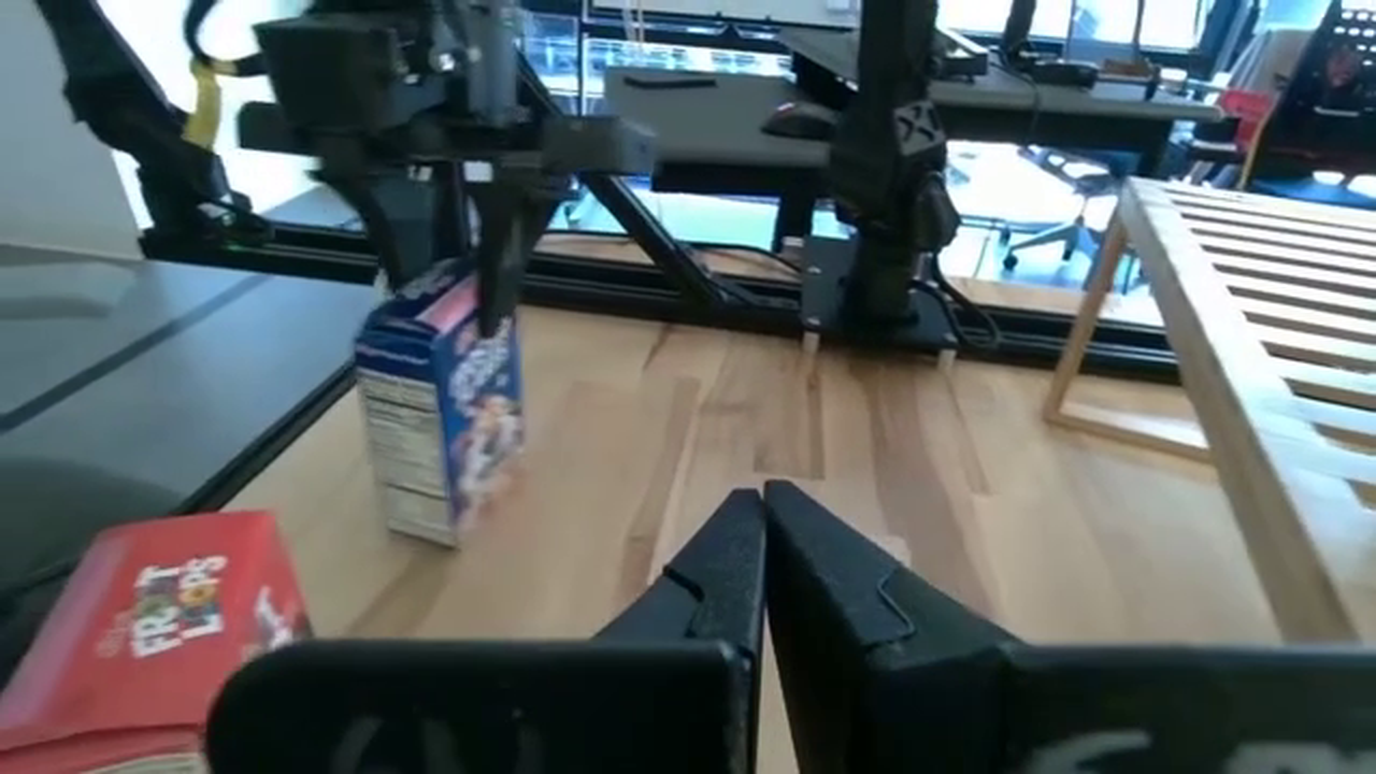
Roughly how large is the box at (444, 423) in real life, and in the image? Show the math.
True size ≈ 13.1 cm
Opposite edges: (428, 274), (457, 541)
Apparent size = √((457 - 428)² + (541 - 274)²) = 269 px
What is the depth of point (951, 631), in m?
0.06
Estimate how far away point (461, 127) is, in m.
0.30
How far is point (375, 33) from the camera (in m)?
0.23
